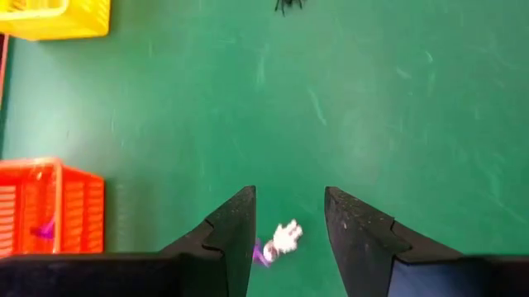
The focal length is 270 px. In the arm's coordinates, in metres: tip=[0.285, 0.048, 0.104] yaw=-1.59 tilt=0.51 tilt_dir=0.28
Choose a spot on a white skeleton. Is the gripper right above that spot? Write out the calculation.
White skeleton: pixel (283, 243)
Where the gripper would land: (302, 193)
Gap right in the picture ≈ -0.015 m
Gap up in the picture ≈ -0.039 m
Picture right, in the arm's axes = (cos(yaw), sin(yaw)) = (cos(-1.59), sin(-1.59)) = (-0.019, -1.000)
Picture up, in the arm's axes = (-sin(yaw), cos(yaw)) = (1.000, -0.019)
Move = gap right × picture right + gap up × picture up = -0.015 × (-0.019, -1.000) + (-0.039) × (1.000, -0.019) = (-0.039, 0.016) m
Goal = tip + move = (0.285, 0.048) + (-0.039, 0.016) = (0.246, 0.064) m
Distance to move = √((-0.039)² + 0.016²) = 0.042 m
Lined up (within 0.02 m)? 0.042 ≥ 0.02, so no
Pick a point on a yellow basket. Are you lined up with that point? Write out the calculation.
Yellow basket: pixel (35, 20)
Where the gripper would land: (302, 193)
Gap right in the picture ≈ -0.206 m
Gap up in the picture ≈ 0.138 m
Picture right, in the arm's axes = (cos(yaw), sin(yaw)) = (cos(-1.59), sin(-1.59)) = (-0.019, -1.000)
Picture up, in the arm's axes = (-sin(yaw), cos(yaw)) = (1.000, -0.019)
Move = gap right × picture right + gap up × picture up = -0.206 × (-0.019, -1.000) + 0.138 × (1.000, -0.019) = (0.142, 0.203) m
Goal = tip + move = (0.285, 0.048) + (0.142, 0.203) = (0.427, 0.251) m
Distance to move = √(0.142² + 0.203²) = 0.248 m
Lined up (within 0.02 m)? 0.248 ≥ 0.02, so no
